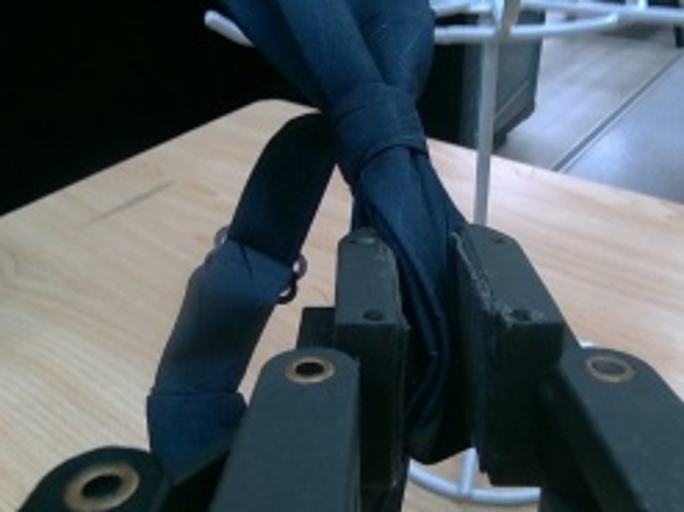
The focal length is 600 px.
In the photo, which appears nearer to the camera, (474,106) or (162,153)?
(162,153)

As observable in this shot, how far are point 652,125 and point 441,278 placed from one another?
231.2 cm

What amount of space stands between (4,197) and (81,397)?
92.4 cm

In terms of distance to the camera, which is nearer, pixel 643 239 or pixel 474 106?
pixel 643 239

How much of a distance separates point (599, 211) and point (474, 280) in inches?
16.58

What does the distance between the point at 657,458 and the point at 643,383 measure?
0.041 ft

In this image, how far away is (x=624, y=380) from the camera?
6.5cm

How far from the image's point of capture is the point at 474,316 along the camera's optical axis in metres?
0.080

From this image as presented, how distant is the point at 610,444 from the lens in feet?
0.184

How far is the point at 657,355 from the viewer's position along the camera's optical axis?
33.2cm

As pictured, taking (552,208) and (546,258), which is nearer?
(546,258)

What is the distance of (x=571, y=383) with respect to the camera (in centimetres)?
6.6

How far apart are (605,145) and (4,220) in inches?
74.58

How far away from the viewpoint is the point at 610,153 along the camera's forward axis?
1913mm

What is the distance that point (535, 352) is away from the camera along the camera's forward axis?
7.1 centimetres

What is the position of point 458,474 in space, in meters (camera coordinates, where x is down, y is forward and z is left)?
(0.102, 0.280, -0.055)

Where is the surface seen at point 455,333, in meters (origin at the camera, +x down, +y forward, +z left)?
(0.012, 0.091, -0.017)

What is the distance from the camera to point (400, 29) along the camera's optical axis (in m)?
0.112

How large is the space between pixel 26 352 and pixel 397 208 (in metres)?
0.348

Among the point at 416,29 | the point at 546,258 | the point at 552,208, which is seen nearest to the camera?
the point at 416,29

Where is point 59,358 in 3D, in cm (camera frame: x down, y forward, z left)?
(6.1, 36.8, 16.7)

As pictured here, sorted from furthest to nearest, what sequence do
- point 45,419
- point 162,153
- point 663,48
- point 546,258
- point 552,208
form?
point 663,48, point 162,153, point 552,208, point 546,258, point 45,419

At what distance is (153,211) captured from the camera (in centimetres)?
50.4
